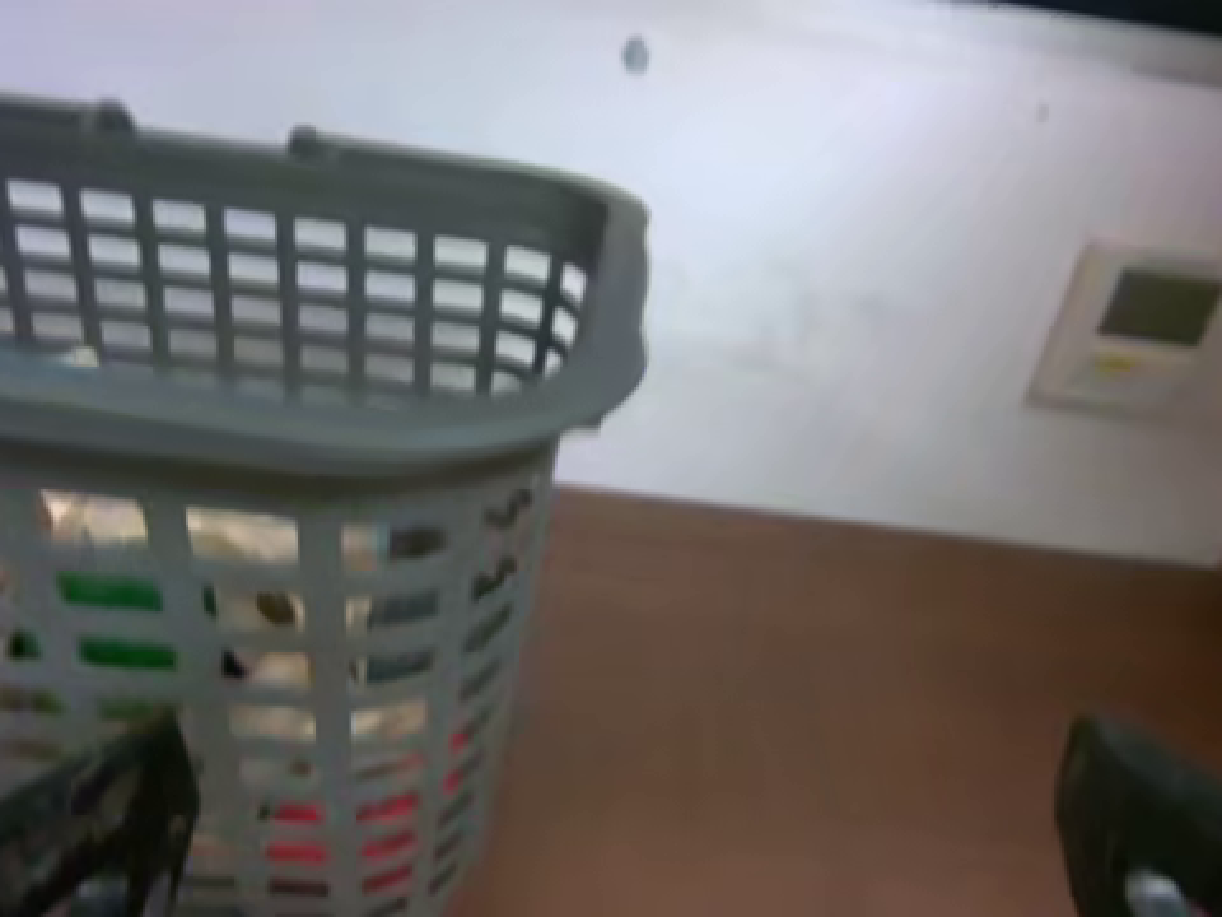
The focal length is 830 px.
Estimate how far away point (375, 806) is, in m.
0.282
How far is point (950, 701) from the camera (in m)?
0.524
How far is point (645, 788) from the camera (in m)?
0.433
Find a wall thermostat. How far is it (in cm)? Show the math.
Pixel: (1154, 301)
Opposite edges: (1135, 409), (1154, 250)
Apparent size = √((1154 - 1135)² + (409 - 250)²) = 160 px
Actual size ≈ 12.3 cm
Distance from the camera = focal length × actual size / apparent size = 830 × 12.3 / 160 = 63.8 cm
